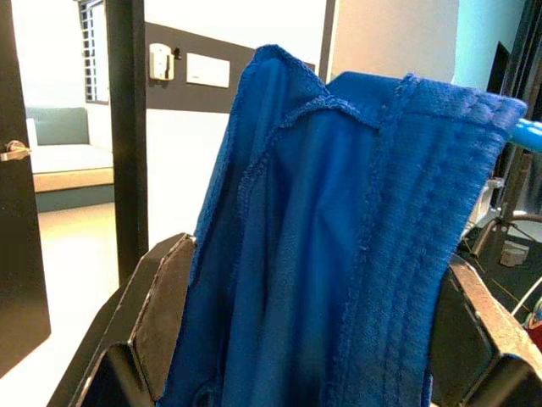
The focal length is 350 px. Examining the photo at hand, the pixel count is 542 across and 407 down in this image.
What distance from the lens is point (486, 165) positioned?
3.08 inches

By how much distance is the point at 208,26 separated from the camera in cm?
91.0

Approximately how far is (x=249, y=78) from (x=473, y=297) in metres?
0.092

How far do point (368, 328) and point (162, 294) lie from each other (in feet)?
0.168

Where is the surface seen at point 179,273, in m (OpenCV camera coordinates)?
(-0.025, 0.019, 0.089)

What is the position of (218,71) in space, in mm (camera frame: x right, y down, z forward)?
(-156, -367, 963)

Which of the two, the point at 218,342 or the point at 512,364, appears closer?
the point at 512,364

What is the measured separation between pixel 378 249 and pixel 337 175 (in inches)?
0.91

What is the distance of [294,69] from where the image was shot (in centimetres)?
11.0

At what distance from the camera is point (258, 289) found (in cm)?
10.1

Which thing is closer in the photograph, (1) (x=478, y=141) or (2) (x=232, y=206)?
(1) (x=478, y=141)

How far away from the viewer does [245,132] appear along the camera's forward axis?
11.4cm

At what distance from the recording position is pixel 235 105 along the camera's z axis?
0.391 feet

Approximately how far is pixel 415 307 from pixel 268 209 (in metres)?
0.048

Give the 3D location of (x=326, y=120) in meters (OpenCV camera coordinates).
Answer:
(0.015, -0.023, 0.098)

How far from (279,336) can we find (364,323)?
0.93 inches

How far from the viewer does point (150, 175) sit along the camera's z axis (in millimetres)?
893

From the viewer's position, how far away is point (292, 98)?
108mm

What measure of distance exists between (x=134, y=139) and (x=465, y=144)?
35.05 inches

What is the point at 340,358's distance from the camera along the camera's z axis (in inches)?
3.57

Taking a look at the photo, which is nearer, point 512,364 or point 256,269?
point 512,364
